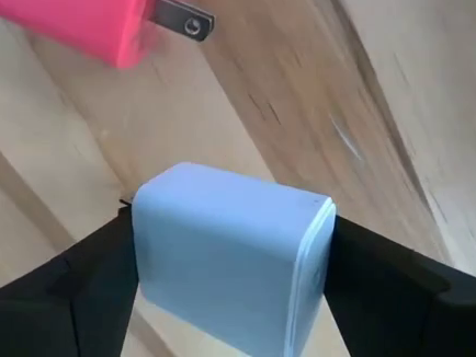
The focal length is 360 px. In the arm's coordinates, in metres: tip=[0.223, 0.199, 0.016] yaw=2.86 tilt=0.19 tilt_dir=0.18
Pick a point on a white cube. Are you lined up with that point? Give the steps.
White cube: pixel (224, 252)
Where the gripper would land: (231, 221)
Offset right in the image ≈ 0.000 m
Offset up in the image ≈ 0.010 m (as if seen from straight overhead; perspective puts the point's pixel below the landing spot)
Image right, in the arm's axes = (cos(yaw), sin(yaw)) = (cos(2.86), sin(2.86)) = (-0.961, 0.278)
Image up, in the arm's axes = (-sin(yaw), cos(yaw)) = (-0.278, -0.961)
Move = offset right × image right + offset up × image up = 0.000 × (-0.961, 0.278) + 0.010 × (-0.278, -0.961) = (-0.003, -0.010) m
Goal = tip + move = (0.223, 0.199) + (-0.003, -0.010) = (0.220, 0.189) m
Distance to move = √((-0.003)² + (-0.010)²) = 0.010 m
Lined up (within 0.02 m)? 0.010 < 0.02, so yes
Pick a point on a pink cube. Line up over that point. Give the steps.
Pink cube: pixel (71, 8)
Where the gripper would land: (231, 221)
Offset right in the image ≈ -0.038 m
Offset up in the image ≈ 0.061 m
Image right, in the arm's axes = (cos(yaw), sin(yaw)) = (cos(2.86), sin(2.86)) = (-0.961, 0.278)
Image up, in the arm's axes = (-sin(yaw), cos(yaw)) = (-0.278, -0.961)
Move = offset right × image right + offset up × image up = -0.038 × (-0.961, 0.278) + 0.061 × (-0.278, -0.961) = (0.020, -0.069) m
Goal = tip + move = (0.223, 0.199) + (0.020, -0.069) = (0.243, 0.130) m
Distance to move = √(0.020² + (-0.069)²) = 0.072 m
Lined up already (within 0.02 m)? 0.072 ≥ 0.02, so no
